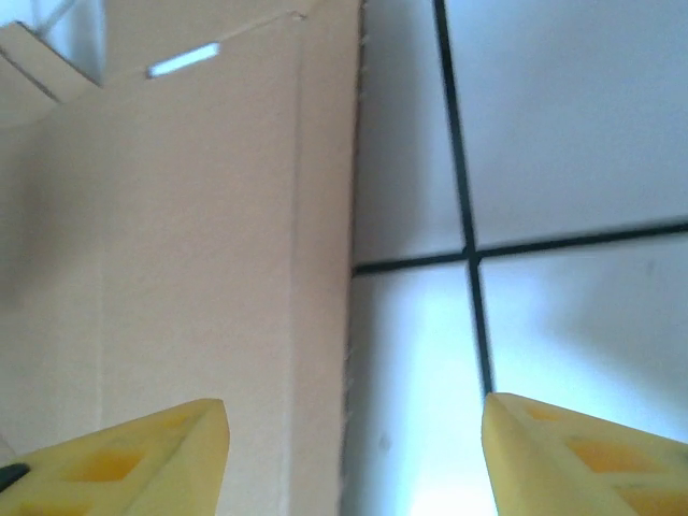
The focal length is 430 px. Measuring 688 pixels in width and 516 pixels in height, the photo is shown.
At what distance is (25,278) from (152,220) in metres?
0.199

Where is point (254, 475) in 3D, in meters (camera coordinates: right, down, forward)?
(-0.038, 0.091, 0.181)

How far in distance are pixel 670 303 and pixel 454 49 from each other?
0.088 m

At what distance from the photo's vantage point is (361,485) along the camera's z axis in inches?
5.82

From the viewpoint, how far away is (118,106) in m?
0.241

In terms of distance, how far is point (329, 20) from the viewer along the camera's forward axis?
0.493 ft

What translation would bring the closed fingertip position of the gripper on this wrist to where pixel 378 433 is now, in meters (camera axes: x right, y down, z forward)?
(0.010, 0.023, 0.050)

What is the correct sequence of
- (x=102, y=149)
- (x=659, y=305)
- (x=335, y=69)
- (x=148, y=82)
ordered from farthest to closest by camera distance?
1. (x=102, y=149)
2. (x=148, y=82)
3. (x=335, y=69)
4. (x=659, y=305)

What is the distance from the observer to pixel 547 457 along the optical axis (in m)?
0.065

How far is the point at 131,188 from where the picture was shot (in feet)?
0.771

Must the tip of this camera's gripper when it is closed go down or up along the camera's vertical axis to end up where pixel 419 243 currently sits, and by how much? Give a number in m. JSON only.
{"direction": "up", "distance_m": 0.040}

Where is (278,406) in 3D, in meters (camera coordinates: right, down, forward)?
(-0.026, 0.058, 0.171)

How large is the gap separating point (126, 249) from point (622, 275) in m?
0.237

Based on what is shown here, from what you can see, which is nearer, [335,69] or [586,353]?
[586,353]

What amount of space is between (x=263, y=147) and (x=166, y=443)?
0.127 meters

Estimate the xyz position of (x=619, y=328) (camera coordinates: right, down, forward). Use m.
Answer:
(0.067, 0.016, 0.101)

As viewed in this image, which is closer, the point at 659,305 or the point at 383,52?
the point at 659,305

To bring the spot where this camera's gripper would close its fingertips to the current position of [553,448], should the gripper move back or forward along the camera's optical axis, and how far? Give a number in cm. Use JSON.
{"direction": "back", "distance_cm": 2.7}

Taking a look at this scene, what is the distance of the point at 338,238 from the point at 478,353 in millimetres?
61

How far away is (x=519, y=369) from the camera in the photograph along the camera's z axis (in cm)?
11.5

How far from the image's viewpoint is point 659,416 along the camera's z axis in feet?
0.319

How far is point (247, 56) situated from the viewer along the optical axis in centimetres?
17.6

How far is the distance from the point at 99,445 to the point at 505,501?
0.075 meters

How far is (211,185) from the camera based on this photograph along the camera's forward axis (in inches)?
7.58

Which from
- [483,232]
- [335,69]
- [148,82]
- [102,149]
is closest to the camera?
[483,232]

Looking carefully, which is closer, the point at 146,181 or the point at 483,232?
the point at 483,232

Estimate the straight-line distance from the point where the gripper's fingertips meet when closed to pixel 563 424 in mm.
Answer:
42
